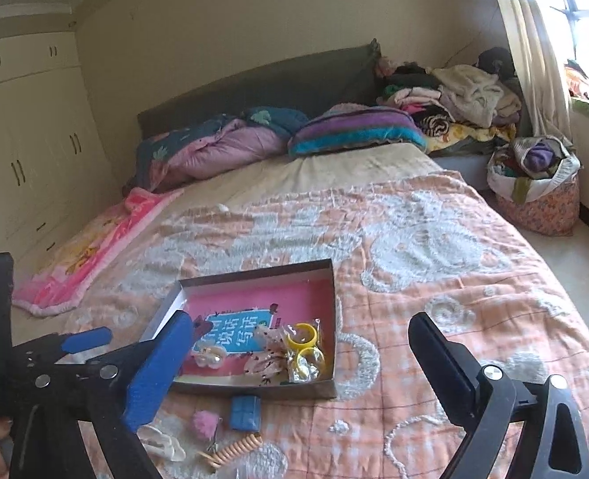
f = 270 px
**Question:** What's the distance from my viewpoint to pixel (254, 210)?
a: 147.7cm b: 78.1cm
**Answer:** b

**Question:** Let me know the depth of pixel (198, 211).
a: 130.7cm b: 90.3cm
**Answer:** b

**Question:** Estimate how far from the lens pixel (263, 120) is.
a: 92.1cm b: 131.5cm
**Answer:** b

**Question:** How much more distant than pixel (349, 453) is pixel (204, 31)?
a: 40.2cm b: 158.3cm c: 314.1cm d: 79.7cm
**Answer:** b

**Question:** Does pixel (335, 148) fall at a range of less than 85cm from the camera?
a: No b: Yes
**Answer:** a

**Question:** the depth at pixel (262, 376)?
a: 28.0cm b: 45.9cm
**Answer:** a

